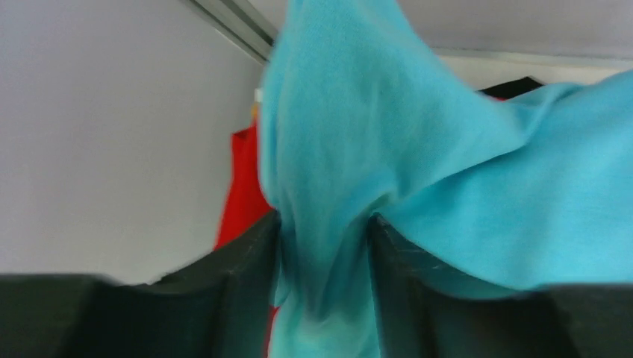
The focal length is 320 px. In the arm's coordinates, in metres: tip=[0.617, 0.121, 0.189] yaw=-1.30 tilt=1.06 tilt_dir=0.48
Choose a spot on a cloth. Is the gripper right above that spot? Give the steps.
Cloth: at (495, 178)
Going straight down, the gripper lands at: (321, 220)
Gap right in the picture ≈ 0.076 m
Gap up in the picture ≈ 0.019 m
Picture right, in the arm's axes = (cos(yaw), sin(yaw)) = (cos(-1.30), sin(-1.30)) = (0.267, -0.964)
Picture up, in the arm's axes = (-sin(yaw), cos(yaw)) = (0.964, 0.267)
Move = gap right · picture right + gap up · picture up = 0.076 · (0.267, -0.964) + 0.019 · (0.964, 0.267) = (0.039, -0.068) m
Target = tip + move = (0.617, 0.121) + (0.039, -0.068) = (0.656, 0.053) m
Length of the move = √(0.039² + (-0.068)²) = 0.078 m
Lined up (within 0.02 m)? 0.078 ≥ 0.02, so no
